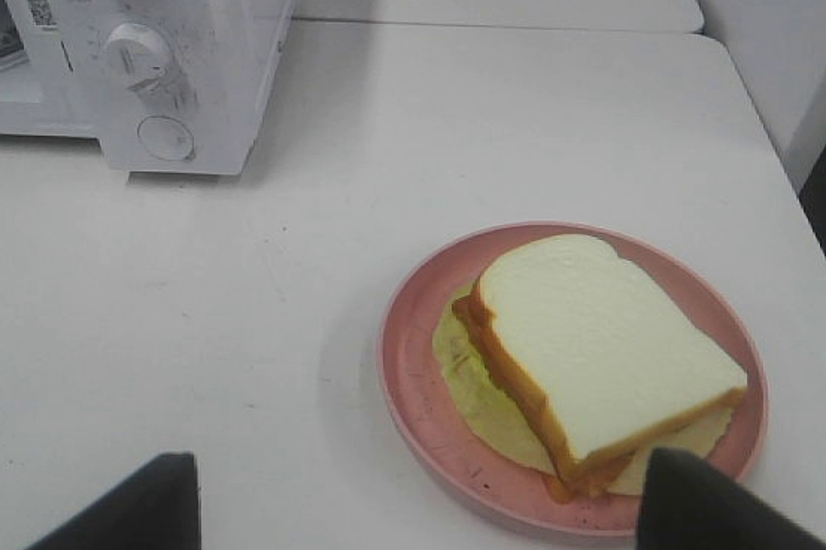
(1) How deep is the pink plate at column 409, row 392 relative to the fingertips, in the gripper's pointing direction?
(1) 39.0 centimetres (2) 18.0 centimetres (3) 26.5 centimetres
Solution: (3) 26.5 centimetres
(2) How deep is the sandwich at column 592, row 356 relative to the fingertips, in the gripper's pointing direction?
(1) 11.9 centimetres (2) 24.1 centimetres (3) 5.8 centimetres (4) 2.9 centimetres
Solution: (2) 24.1 centimetres
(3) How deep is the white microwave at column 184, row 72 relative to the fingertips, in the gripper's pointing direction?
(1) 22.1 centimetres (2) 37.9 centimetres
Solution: (2) 37.9 centimetres
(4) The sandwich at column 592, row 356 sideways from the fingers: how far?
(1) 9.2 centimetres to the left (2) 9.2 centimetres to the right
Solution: (2) 9.2 centimetres to the right
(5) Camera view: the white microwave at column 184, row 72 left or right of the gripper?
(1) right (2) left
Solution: (2) left
